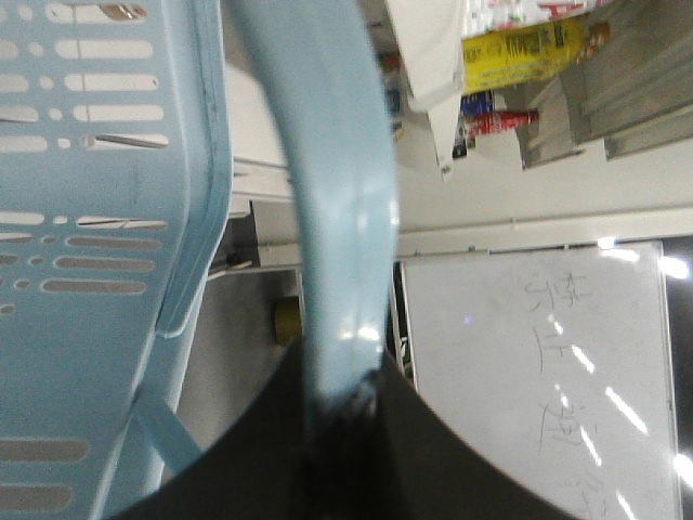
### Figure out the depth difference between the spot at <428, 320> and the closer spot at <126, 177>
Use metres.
Around 1.72 m

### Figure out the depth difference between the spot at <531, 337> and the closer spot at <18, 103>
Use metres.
Around 1.66 m

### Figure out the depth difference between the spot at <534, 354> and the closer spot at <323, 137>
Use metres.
Around 1.87 m

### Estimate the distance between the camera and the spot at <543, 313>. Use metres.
Around 1.94 m

